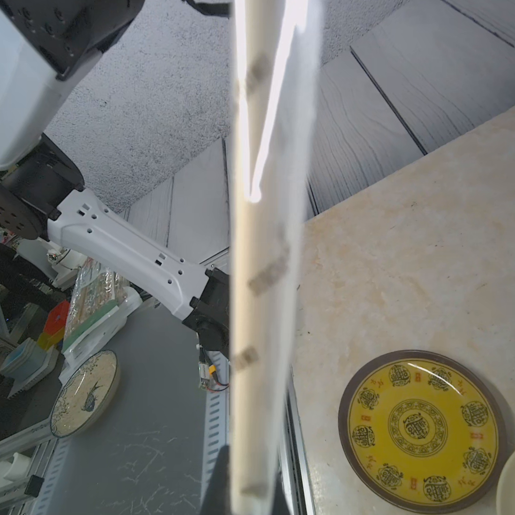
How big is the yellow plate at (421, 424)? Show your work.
True size ≈ 14.6 cm
Opposite edges: (367, 486), (476, 377)
Size in pixels = √((476 - 367)² + (486 - 377)²) = 154 px
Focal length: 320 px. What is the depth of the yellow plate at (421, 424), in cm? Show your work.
Depth = focal length × true size / size in pixels = 320 × 14.6 / 154 = 30.3 cm
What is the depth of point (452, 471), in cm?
28.6
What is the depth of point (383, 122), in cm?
58.9
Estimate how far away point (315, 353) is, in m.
0.446
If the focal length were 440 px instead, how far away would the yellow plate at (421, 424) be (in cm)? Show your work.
Depth = focal length × true size / size in pixels = 440 × 14.6 / 154 = 41.7 cm
